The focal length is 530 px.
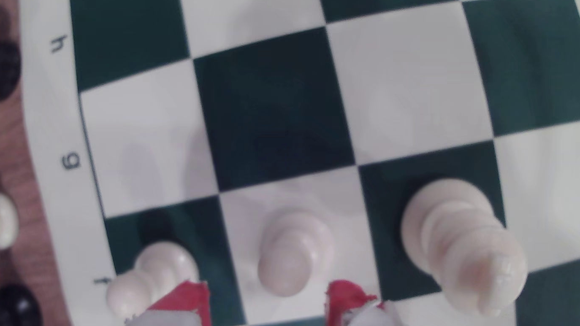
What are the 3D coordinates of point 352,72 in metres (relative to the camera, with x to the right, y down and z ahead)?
(0.016, -0.024, 0.133)

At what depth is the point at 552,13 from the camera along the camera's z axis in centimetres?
12.3

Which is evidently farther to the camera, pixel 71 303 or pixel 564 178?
pixel 71 303

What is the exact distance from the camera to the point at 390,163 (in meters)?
0.132

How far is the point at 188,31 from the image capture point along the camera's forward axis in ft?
0.458

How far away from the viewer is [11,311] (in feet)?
0.472

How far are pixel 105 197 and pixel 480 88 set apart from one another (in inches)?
4.31

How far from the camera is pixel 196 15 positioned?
139mm

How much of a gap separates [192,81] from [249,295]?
0.200 feet

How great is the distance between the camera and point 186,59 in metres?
0.140

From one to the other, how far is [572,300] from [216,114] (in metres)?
0.115

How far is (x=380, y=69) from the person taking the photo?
13.2 centimetres

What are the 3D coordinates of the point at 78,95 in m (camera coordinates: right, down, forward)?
(-0.063, -0.021, 0.145)

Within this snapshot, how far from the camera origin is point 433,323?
132mm

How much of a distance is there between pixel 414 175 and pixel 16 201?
0.124 m

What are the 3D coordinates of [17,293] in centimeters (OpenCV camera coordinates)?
(-9.1, 4.3, 14.8)

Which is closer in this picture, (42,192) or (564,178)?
(564,178)

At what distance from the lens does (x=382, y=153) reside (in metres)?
0.133

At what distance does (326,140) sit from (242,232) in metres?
0.033

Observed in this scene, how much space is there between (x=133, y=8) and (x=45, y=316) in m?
0.104

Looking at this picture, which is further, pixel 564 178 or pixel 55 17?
pixel 55 17
